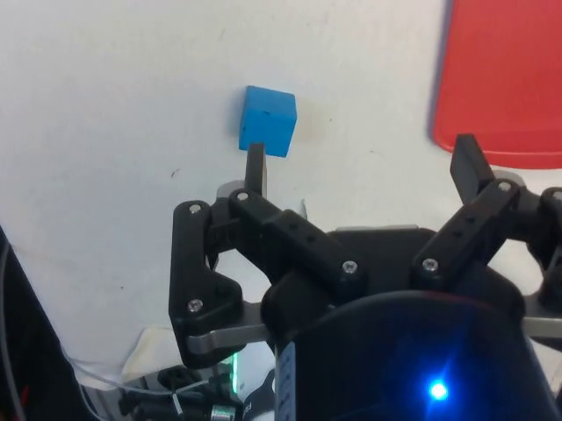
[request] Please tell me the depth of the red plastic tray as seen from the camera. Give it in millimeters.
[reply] 546 mm
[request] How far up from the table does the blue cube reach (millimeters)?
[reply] 51 mm
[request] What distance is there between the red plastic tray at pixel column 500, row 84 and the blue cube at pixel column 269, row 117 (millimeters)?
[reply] 240 mm
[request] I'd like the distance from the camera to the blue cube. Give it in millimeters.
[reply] 514 mm
